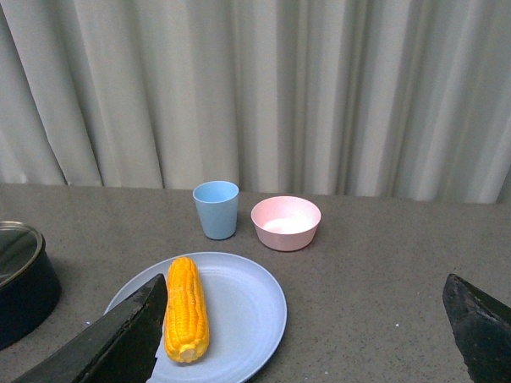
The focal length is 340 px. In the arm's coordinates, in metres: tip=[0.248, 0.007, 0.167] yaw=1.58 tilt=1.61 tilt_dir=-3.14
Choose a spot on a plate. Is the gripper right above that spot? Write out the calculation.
Plate: at (247, 310)
Where the gripper would land: below the picture
Offset right in the picture: about -0.045 m
Offset up in the picture: about 0.251 m
Picture right, in the arm's axes = (cos(yaw), sin(yaw)) = (cos(1.58), sin(1.58)) = (-0.009, 1.000)
Picture up, in the arm's axes = (-sin(yaw), cos(yaw)) = (-1.000, -0.009)
Move = offset right * picture right + offset up * picture up = -0.045 * (-0.009, 1.000) + 0.251 * (-1.000, -0.009) = (-0.251, -0.047) m
New position = tip + move = (0.248, 0.007) + (-0.251, -0.047) = (-0.003, -0.040) m
Length of the move = sqrt((-0.251)^2 + (-0.047)^2) = 0.255 m
Lined up (within 0.02 m)? 0.255 >= 0.02, so no
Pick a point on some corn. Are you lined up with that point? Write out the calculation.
Corn: at (184, 320)
Where the gripper would land: below the picture
Offset right in the picture: about -0.109 m
Offset up in the picture: about 0.195 m
Picture right, in the arm's axes = (cos(yaw), sin(yaw)) = (cos(1.58), sin(1.58)) = (-0.009, 1.000)
Picture up, in the arm's axes = (-sin(yaw), cos(yaw)) = (-1.000, -0.009)
Move = offset right * picture right + offset up * picture up = -0.109 * (-0.009, 1.000) + 0.195 * (-1.000, -0.009) = (-0.194, -0.111) m
New position = tip + move = (0.248, 0.007) + (-0.194, -0.111) = (0.054, -0.104) m
Length of the move = sqrt((-0.194)^2 + (-0.111)^2) = 0.224 m
Lined up (within 0.02 m)? 0.224 >= 0.02, so no
